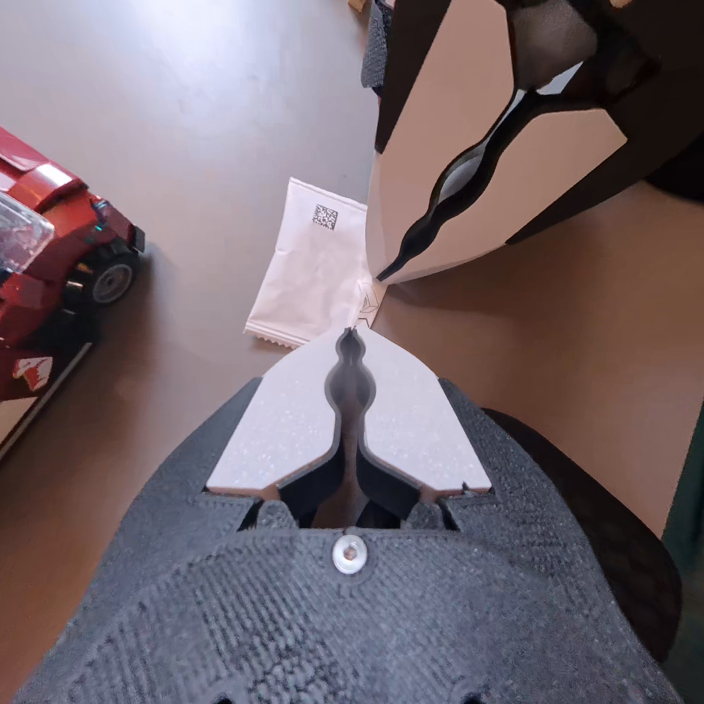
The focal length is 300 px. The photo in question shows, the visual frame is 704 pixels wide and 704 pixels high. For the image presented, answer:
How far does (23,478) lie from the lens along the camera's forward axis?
0.116 meters

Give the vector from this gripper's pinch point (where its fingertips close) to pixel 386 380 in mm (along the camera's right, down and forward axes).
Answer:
(11, 18, -49)

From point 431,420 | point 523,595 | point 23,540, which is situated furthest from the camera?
point 23,540

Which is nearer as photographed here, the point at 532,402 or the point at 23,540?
the point at 23,540

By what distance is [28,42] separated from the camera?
0.122 metres

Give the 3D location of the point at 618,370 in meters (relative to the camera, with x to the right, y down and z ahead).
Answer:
(0.164, 0.012, 0.182)

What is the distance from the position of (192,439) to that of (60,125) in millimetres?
151

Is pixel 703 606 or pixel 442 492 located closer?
pixel 442 492

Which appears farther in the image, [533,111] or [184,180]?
[184,180]

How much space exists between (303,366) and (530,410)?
13.8cm

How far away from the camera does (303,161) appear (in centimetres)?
14.6

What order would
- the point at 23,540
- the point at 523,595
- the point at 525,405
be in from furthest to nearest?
the point at 525,405
the point at 23,540
the point at 523,595

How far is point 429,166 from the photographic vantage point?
99 mm

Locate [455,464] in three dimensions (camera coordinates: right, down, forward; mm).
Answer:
(24, 26, 69)

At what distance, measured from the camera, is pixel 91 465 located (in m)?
0.122

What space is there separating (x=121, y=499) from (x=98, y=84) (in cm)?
17.8

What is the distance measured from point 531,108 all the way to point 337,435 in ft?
0.355

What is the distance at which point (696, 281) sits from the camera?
198mm

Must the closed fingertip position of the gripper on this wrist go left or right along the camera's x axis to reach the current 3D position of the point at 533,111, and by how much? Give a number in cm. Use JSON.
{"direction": "right", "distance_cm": 5.2}

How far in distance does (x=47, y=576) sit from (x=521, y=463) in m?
0.178

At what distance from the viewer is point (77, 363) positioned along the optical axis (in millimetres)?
122

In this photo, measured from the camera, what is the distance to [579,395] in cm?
17.5

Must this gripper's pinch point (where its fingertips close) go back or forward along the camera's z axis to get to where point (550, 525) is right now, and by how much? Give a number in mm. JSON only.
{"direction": "back", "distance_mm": 86}

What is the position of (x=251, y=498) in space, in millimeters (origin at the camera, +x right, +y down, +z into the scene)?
(-21, 31, 62)

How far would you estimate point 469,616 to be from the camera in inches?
1.70

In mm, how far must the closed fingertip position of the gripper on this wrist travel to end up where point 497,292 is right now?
88

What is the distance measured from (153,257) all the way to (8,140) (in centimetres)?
4.9
